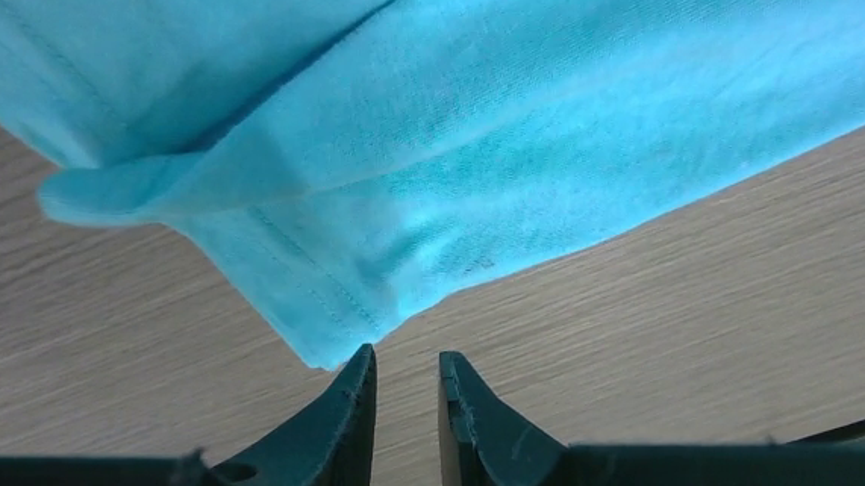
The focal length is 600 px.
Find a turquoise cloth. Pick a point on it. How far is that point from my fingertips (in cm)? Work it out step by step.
Where the fingertips would meet: pixel (410, 359), depth ≈ 14.9 cm
Turquoise cloth: pixel (384, 115), depth ≈ 12.2 cm
Ahead = object depth − fingertip depth = 12.2 − 14.9 = -2.7 cm
Right of the fingertips ≈ -0.5 cm
Down from the fingertips ≈ -5.3 cm
Total distance = √(ahead² + right² + down²) = √((-2.7)² + (-0.5)² + (-5.3)²) = 6.0 cm
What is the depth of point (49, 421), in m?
0.20
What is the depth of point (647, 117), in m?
0.14
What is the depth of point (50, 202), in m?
0.11
